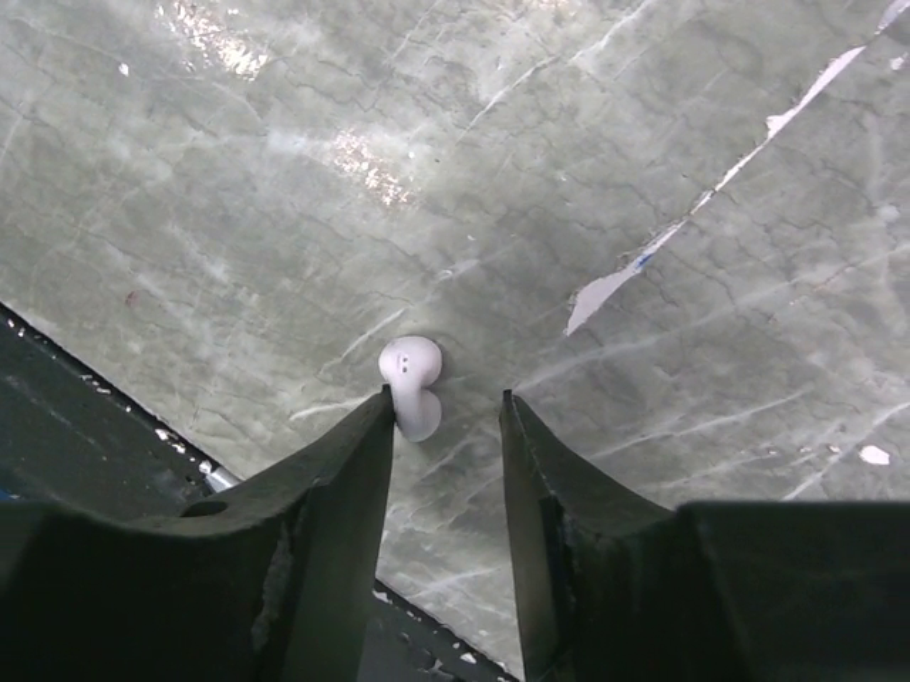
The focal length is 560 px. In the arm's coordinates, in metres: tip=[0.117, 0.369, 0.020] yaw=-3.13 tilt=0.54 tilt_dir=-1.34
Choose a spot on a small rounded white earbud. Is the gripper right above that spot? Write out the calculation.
Small rounded white earbud: pixel (413, 358)
Where the gripper would land: (449, 396)
Gap right in the image ≈ -0.008 m
Gap up in the image ≈ 0.013 m
Image right, in the arm's axes = (cos(yaw), sin(yaw)) = (cos(-3.13), sin(-3.13)) = (-1.000, -0.012)
Image up, in the arm's axes = (-sin(yaw), cos(yaw)) = (0.012, -1.000)
Move = gap right × image right + gap up × image up = -0.008 × (-1.000, -0.012) + 0.013 × (0.012, -1.000) = (0.008, -0.013) m
Goal = tip + move = (0.117, 0.369) + (0.008, -0.013) = (0.125, 0.356) m
Distance to move = √(0.008² + (-0.013)²) = 0.015 m
Lined up (within 0.02 m)? 0.015 < 0.02, so yes
